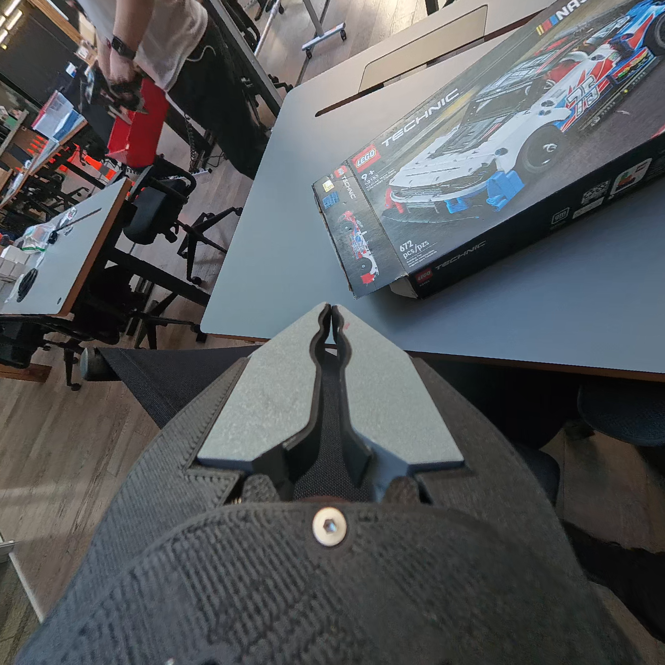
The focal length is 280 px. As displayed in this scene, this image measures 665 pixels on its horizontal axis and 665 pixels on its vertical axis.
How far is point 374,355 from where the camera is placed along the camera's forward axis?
0.318 feet

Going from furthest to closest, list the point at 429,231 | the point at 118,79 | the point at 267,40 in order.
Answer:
1. the point at 267,40
2. the point at 118,79
3. the point at 429,231

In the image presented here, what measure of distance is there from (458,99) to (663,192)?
262mm

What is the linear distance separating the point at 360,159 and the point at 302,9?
402.2 centimetres

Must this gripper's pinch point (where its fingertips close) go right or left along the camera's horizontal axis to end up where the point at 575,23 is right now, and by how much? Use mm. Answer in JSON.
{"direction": "right", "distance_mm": 292}

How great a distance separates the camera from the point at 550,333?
30.1cm

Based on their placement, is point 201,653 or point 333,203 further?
point 333,203

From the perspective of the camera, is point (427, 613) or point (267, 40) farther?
point (267, 40)

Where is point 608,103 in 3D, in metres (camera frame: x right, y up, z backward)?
(0.282, 0.233, -0.285)

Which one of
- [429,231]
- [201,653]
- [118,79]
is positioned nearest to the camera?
[201,653]

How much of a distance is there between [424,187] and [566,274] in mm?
196

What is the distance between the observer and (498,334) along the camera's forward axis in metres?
0.326

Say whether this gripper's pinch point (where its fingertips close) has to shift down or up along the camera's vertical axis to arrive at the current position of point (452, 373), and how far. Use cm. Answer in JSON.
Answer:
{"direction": "down", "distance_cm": 7.3}

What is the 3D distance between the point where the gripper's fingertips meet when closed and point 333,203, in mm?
336

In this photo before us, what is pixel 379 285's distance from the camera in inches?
13.42

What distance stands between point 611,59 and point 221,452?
0.514 meters

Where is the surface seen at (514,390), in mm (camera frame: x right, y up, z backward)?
(253, -80, -387)

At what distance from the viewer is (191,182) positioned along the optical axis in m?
1.793

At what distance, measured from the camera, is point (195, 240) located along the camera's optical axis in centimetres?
205.8

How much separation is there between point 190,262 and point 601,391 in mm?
2337

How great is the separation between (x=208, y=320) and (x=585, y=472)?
108.2cm

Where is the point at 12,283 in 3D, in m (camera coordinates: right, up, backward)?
(-2.371, 0.363, -2.066)

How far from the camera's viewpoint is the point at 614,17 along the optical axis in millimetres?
312

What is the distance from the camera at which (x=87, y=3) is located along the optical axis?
93.7cm

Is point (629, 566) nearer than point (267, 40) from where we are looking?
Yes

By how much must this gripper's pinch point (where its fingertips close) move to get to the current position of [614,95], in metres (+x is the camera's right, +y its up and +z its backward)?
(0.288, 0.227, -0.132)

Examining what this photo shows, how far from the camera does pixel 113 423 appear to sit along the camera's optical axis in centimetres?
212.5
